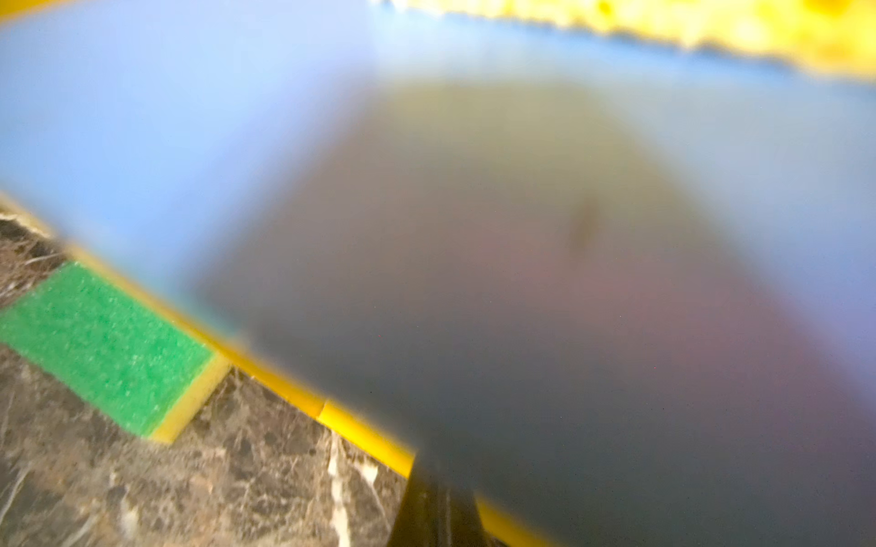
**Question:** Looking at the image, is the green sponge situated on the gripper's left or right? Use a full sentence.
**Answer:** To grasp the green sponge, the jaws have to slide left.

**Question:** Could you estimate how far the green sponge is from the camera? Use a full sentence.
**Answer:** The distance from the camera to the green sponge comes out to 14.9 centimeters.

